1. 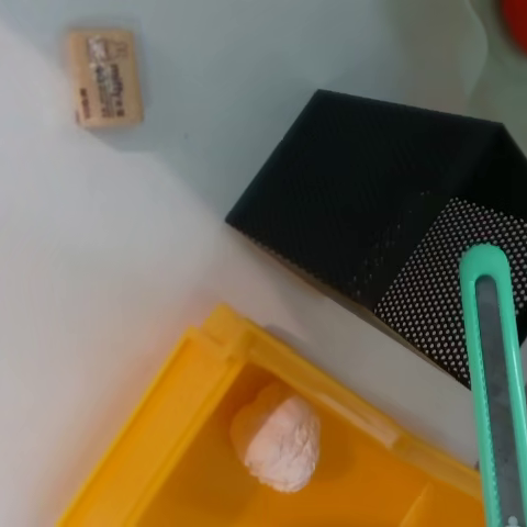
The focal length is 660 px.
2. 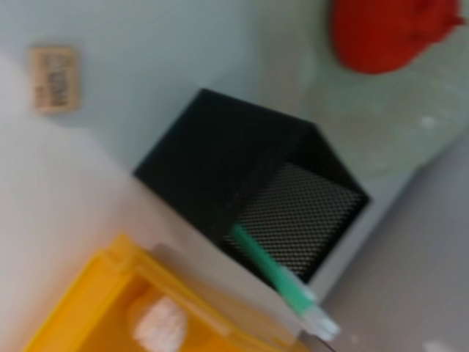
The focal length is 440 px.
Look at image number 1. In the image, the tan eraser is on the left.
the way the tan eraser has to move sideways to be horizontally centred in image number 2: right.
